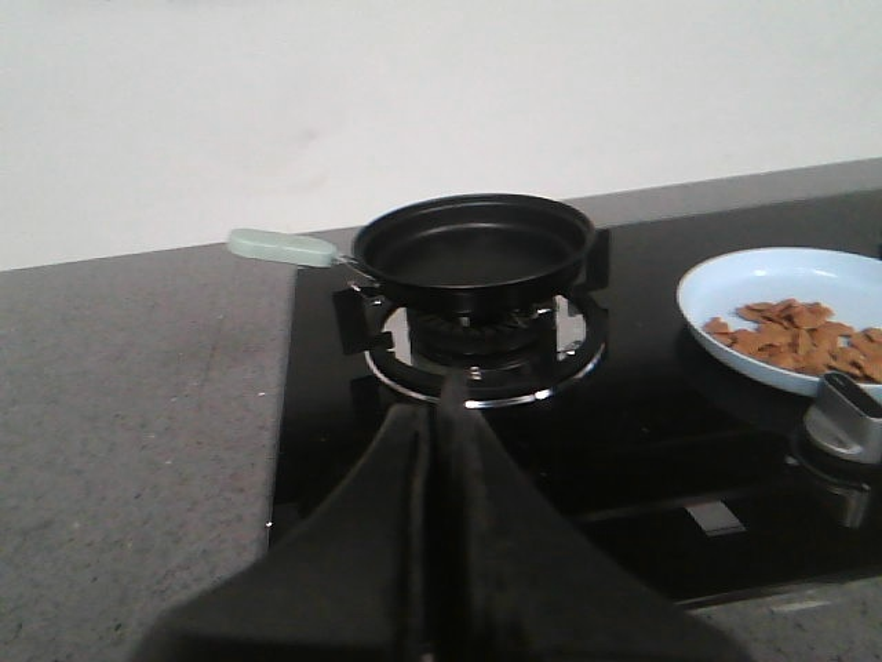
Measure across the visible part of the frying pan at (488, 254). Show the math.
True size ≈ 20.7 cm
Opposite edges: (243, 255), (586, 255)
Size in pixels = 586 − 243 = 343 px
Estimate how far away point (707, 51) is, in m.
0.704
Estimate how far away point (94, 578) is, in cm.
34.4
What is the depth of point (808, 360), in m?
0.425
